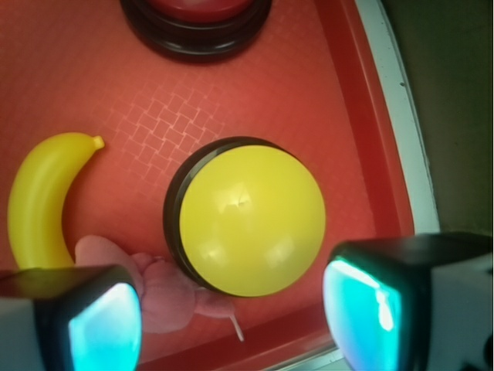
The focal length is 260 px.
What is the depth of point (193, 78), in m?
0.14
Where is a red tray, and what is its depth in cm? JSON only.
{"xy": [302, 90], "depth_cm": 15.5}
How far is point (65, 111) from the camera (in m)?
0.13
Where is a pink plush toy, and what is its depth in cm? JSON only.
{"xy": [170, 297], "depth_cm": 12.1}
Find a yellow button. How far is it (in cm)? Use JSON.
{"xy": [252, 214], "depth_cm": 11.2}
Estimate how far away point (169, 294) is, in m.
0.12
